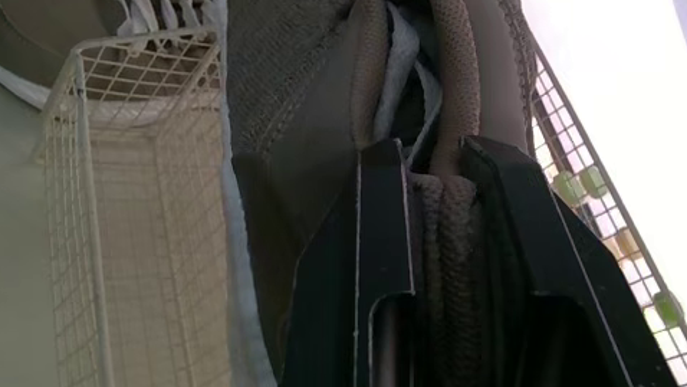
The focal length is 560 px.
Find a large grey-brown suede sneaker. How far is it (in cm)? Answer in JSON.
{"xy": [378, 26], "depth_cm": 11.6}
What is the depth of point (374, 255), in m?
0.07
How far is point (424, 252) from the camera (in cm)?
7.6
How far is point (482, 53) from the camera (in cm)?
11.1
